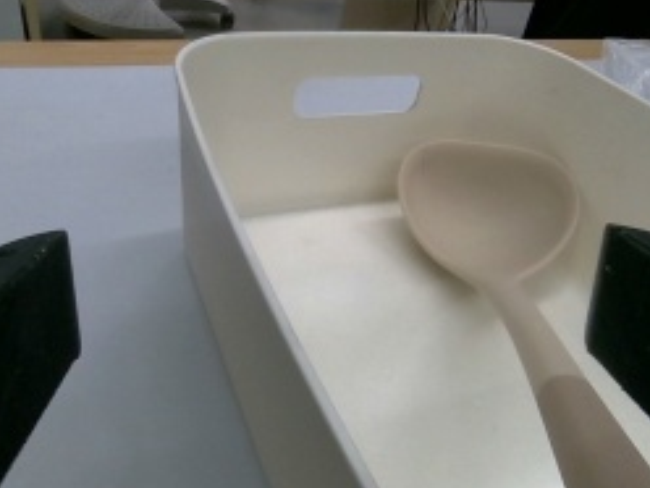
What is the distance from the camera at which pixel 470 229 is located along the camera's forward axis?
0.950 ft

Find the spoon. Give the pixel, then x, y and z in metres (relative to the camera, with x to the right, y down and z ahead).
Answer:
(501,245), at (0.085, 0.000, 0.284)

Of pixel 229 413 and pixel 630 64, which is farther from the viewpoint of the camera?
pixel 630 64

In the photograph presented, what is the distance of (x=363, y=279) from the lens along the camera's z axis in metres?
0.27

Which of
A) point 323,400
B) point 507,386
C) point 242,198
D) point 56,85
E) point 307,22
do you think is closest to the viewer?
point 323,400

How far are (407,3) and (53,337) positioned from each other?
68.45 inches

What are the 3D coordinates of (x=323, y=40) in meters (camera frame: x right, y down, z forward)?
(-0.001, -0.091, 0.252)

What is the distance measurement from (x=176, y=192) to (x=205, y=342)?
10.0cm

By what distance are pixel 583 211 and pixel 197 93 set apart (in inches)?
7.56

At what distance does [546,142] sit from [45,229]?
0.25 meters

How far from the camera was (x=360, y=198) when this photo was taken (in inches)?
12.41

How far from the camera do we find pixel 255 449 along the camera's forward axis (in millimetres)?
197

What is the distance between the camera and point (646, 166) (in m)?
0.26

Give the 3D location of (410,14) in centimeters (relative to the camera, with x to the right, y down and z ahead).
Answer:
(25.0, -68.1, 168.3)

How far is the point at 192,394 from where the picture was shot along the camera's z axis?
21.0cm

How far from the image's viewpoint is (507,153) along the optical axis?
0.978 feet

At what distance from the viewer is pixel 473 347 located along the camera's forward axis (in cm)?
25.3

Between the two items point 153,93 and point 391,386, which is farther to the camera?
point 153,93
